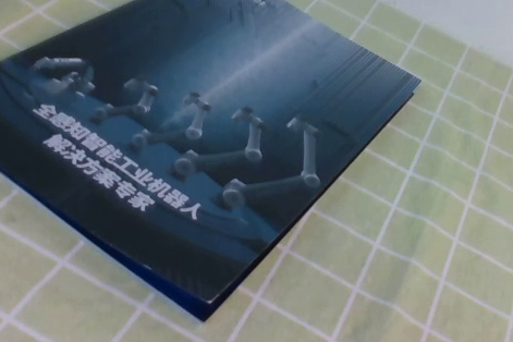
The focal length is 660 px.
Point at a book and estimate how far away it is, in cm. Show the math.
Location: (184, 122)
Endpoints: (79, 26), (311, 204)
Apparent span = √((311 - 79)² + (204 - 26)²) = 292 px
Physical span ≈ 20.9 cm
Distance from the camera = focal length × physical span / apparent span = 660 × 20.9 / 292 = 47.2 cm
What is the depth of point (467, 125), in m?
0.552
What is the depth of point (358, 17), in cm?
61.1
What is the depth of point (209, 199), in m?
0.400
